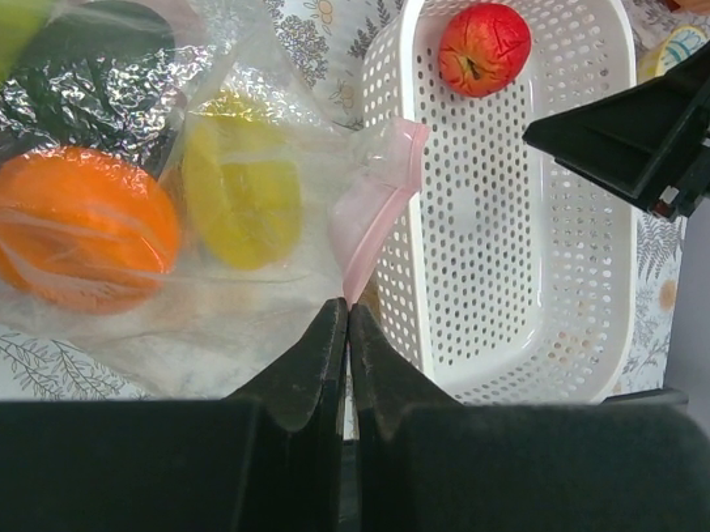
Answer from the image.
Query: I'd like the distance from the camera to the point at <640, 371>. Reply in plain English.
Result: The point at <640, 371> sits 64.2 cm from the camera.
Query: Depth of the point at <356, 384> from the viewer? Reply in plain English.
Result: From where the picture was taken, the point at <356, 384> is about 8.7 cm away.
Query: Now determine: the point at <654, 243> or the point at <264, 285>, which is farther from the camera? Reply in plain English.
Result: Depth comparison of the point at <654, 243> and the point at <264, 285>: the farther is the point at <654, 243>.
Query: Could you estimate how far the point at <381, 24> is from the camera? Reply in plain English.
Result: Seen from the camera, the point at <381, 24> lies at a depth of 38.0 cm.
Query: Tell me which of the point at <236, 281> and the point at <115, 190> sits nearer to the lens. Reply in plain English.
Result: For the point at <236, 281> versus the point at <115, 190>, closer to the camera is the point at <115, 190>.
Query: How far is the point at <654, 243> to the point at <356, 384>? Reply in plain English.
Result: The distance of the point at <654, 243> from the point at <356, 384> is about 63.9 cm.
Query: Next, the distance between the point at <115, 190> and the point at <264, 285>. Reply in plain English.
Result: The point at <264, 285> lies at a distance from the point at <115, 190> of about 12.7 cm.
